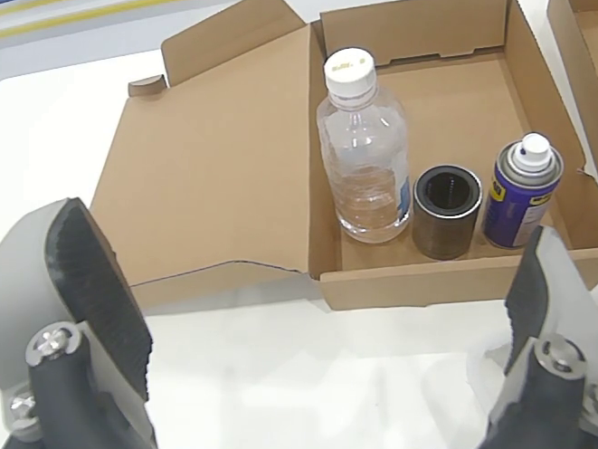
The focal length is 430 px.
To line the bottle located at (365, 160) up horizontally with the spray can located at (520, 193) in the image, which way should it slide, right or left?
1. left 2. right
2. right
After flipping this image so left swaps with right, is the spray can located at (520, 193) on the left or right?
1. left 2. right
1. left
